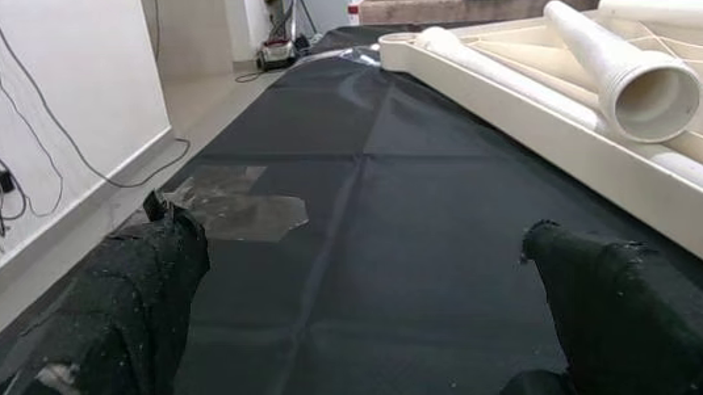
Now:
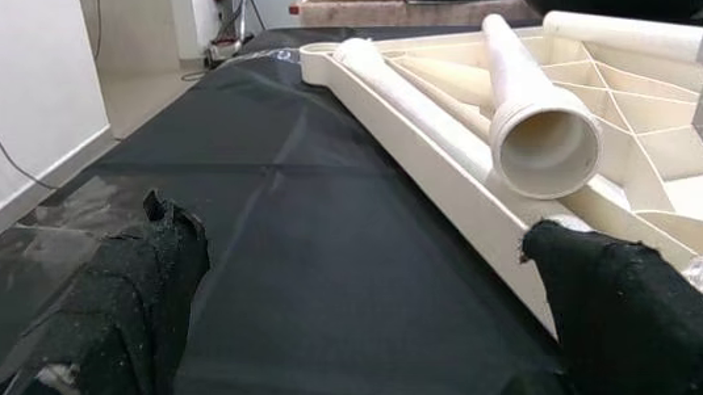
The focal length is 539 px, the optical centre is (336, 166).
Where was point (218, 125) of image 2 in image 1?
[305, 119]
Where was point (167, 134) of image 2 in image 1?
[259, 128]
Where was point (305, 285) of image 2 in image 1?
[415, 258]
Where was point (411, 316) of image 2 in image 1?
[520, 285]
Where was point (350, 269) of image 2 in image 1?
[454, 245]
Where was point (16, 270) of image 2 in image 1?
hidden
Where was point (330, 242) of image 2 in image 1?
[431, 221]
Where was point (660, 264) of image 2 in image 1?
on the gripper
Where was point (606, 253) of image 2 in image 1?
on the gripper
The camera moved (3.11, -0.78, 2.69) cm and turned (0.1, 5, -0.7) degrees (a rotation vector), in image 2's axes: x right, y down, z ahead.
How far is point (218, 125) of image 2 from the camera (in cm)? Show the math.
Match in image 1: (305, 119)
Lens distortion: small
Corrected for the turn = (305, 119) rotated by (-0.1, -5, 0.7) degrees = (258, 119)
Parallax in x = 258 - 218 = 40 px
Pixels from centre = 258 - 336 = -78 px
Depth = (focal length × move right - pixels from centre × move ahead) / parallax = (539 × 3.11 - (-78) × 2.69) / 40 = (1676.29 - (-209.82)) / 40 = 1886.11 / 40 = 47.2 cm
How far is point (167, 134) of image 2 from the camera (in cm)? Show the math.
Match in image 1: (259, 128)
Lens distortion: small
Corrected for the turn = (259, 128) rotated by (-0.1, -5, 0.7) degrees = (211, 127)
Parallax in x = 211 - 167 = 44 px
Pixels from centre = 211 - 336 = -125 px
Depth = (focal length × move right - pixels from centre × move ahead) / parallax = (539 × 3.11 - (-125) × 2.69) / 44 = (1676.29 - (-336.25)) / 44 = 2012.54 / 44 = 45.7 cm
